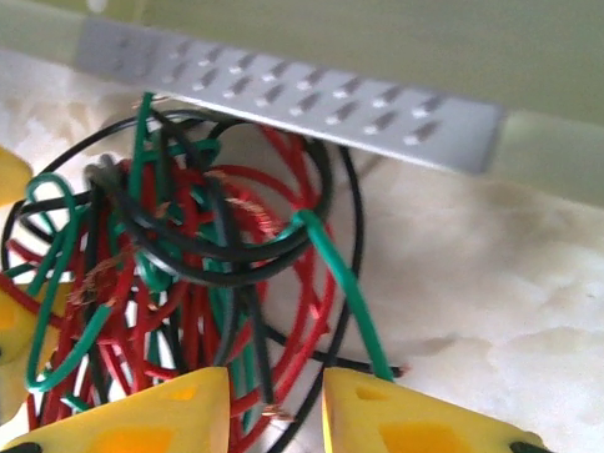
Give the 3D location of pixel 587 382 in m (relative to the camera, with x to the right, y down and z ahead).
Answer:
(0.080, 0.044, 0.143)

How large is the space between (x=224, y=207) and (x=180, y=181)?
0.064ft

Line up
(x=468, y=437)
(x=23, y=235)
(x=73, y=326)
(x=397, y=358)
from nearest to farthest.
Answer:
(x=468, y=437) → (x=73, y=326) → (x=397, y=358) → (x=23, y=235)

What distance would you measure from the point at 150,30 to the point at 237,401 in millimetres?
104

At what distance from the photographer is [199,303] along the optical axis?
0.512 ft

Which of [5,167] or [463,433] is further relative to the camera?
[5,167]

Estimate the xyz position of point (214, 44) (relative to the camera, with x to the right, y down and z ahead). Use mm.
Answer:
(-15, -32, 84)

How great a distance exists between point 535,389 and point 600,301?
31 millimetres

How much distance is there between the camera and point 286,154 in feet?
0.51

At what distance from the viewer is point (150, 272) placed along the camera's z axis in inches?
5.54

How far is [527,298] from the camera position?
0.15 metres

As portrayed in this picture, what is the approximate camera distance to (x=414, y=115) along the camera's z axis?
7.5cm

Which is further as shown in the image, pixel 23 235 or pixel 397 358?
pixel 23 235

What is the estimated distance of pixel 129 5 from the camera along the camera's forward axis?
0.18m

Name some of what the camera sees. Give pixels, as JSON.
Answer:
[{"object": "green wire", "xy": [342, 283]}]

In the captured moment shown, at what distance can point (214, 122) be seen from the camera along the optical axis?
0.564 feet

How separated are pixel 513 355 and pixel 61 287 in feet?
0.44

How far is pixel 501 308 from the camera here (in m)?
0.15
